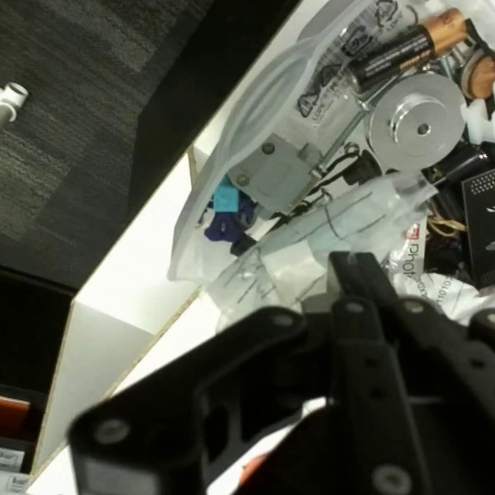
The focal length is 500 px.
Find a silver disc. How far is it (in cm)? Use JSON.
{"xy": [414, 122], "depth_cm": 22.0}
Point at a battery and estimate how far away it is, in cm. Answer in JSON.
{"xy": [432, 36], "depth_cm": 20.5}
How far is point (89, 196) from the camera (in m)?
1.206
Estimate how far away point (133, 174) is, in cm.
84.8
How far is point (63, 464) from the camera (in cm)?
7.7
